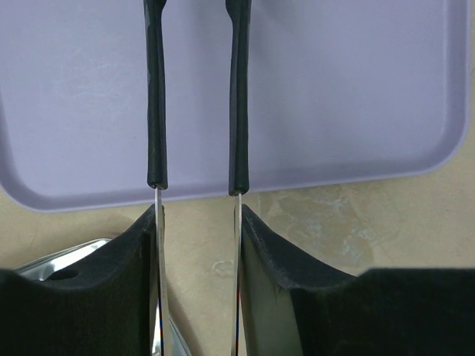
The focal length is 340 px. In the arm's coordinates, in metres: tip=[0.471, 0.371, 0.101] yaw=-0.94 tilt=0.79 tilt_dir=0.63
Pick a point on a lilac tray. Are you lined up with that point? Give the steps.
Lilac tray: at (359, 48)
Where the gripper would land if lowered vertically: (200, 186)
Offset right in the image ~ 0.102 m
Offset up in the image ~ 0.090 m
Image right, in the arm's axes = (cos(yaw), sin(yaw)) = (cos(-0.94), sin(-0.94)) = (0.590, -0.808)
Image up, in the arm's axes = (-sin(yaw), cos(yaw)) = (0.808, 0.590)
Move = offset right * image right + offset up * image up = 0.102 * (0.590, -0.808) + 0.090 * (0.808, 0.590) = (0.133, -0.029) m
Target = tip + move = (0.471, 0.371) + (0.133, -0.029) = (0.604, 0.342) m
Distance to move = sqrt(0.133**2 + (-0.029)**2) = 0.136 m
Lined up (within 0.02 m)? 0.136 >= 0.02, so no
